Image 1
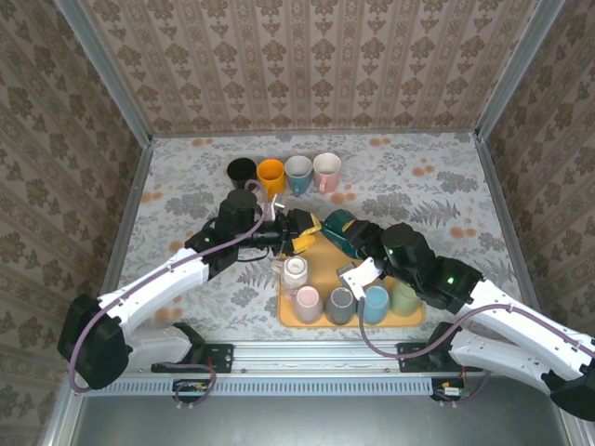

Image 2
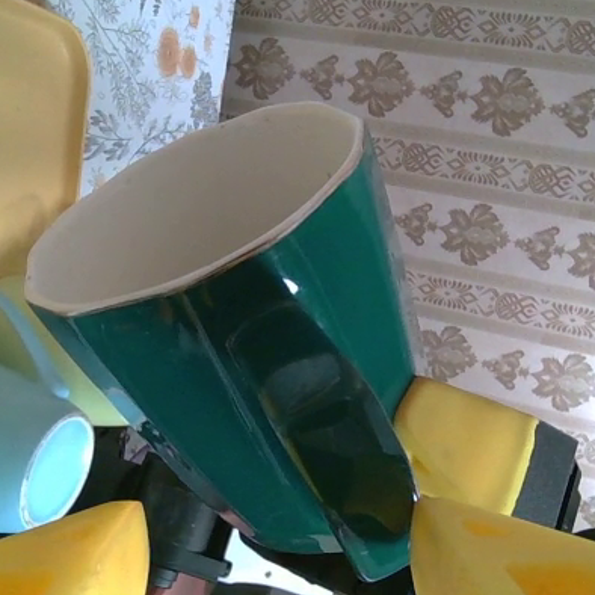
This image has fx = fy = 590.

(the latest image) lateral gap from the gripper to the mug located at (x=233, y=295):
0.8 centimetres left
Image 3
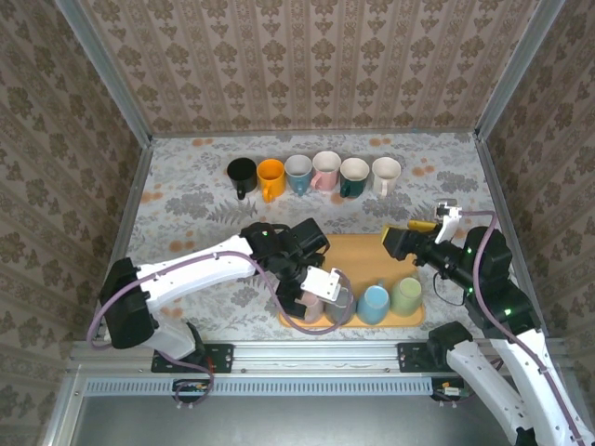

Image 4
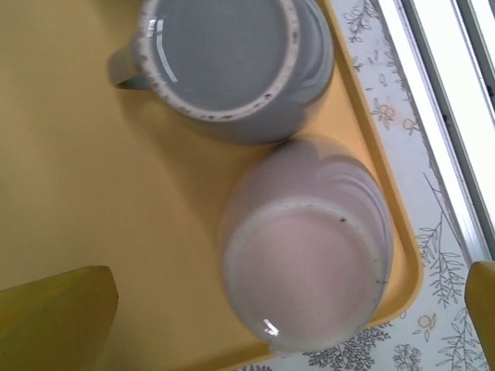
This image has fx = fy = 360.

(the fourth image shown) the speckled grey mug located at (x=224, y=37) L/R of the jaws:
Left
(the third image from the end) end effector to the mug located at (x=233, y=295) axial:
2.7 centimetres
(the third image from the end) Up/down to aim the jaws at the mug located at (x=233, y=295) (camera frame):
Up
